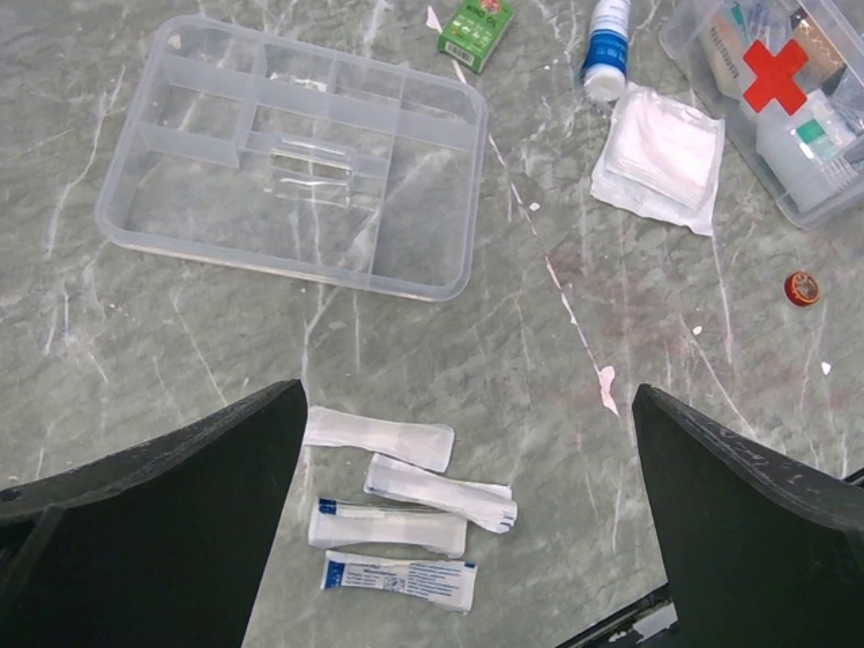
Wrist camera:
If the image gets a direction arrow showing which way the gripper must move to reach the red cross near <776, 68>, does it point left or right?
right
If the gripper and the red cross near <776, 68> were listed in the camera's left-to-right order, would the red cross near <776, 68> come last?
yes
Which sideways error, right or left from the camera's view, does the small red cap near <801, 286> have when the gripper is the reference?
right
